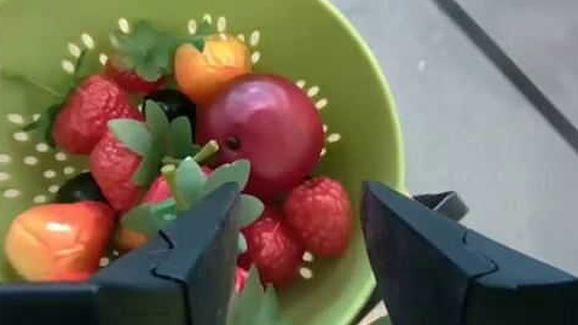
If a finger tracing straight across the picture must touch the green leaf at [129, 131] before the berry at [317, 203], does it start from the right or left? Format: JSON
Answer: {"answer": "left"}
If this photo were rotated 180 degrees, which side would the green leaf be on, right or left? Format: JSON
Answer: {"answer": "right"}
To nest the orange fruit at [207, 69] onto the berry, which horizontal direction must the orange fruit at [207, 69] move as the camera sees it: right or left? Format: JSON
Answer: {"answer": "right"}
